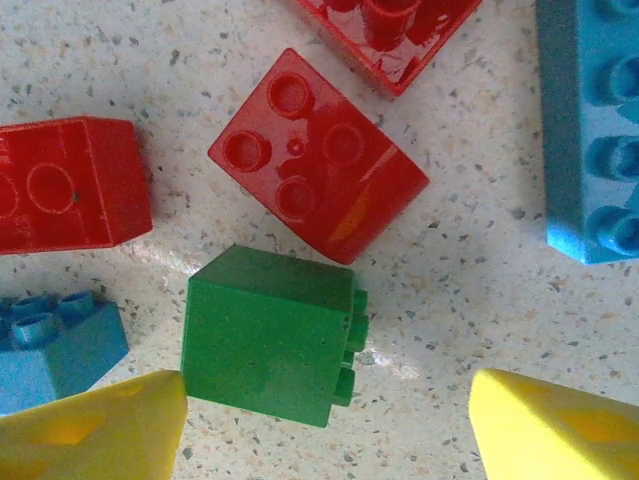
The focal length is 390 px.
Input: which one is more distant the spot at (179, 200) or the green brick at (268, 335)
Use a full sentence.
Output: From the camera's viewpoint, the farther of the spot at (179, 200) and the green brick at (268, 335) is the spot at (179, 200).
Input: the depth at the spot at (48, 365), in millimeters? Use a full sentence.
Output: From the viewpoint of this photo, the spot at (48, 365) is 100 mm away.
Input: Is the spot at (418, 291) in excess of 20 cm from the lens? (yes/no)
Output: no
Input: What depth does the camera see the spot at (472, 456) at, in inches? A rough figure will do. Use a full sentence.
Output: The range from the camera to the spot at (472, 456) is 5 in.
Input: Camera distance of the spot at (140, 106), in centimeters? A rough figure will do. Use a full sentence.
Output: From where the picture was taken, the spot at (140, 106) is about 11 cm away.
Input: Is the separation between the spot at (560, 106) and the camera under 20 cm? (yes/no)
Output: yes
